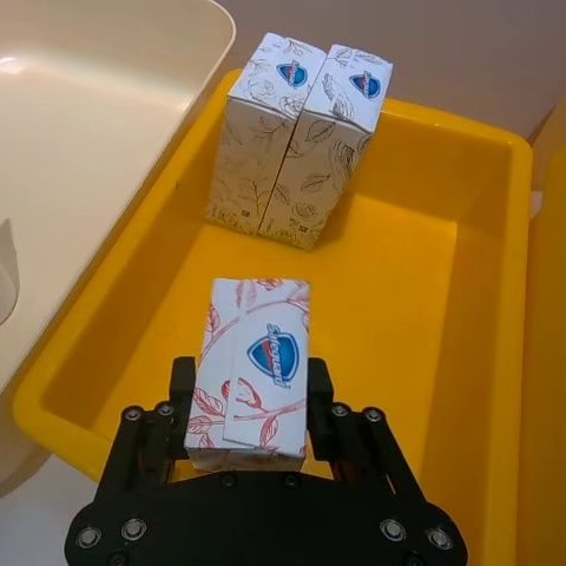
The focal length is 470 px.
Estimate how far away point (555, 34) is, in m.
0.257
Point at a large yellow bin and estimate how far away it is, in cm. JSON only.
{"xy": [414, 270], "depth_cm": 29.1}
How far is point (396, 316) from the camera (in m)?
0.274
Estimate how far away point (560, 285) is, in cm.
17.2
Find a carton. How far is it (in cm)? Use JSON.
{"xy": [339, 118], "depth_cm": 21.3}
